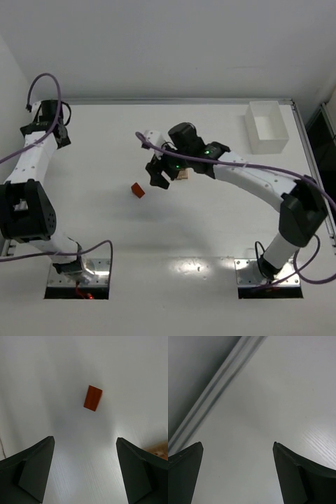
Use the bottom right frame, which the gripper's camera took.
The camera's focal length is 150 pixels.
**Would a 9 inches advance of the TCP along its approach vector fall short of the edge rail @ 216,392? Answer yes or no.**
no

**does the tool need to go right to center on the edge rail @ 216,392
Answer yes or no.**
no

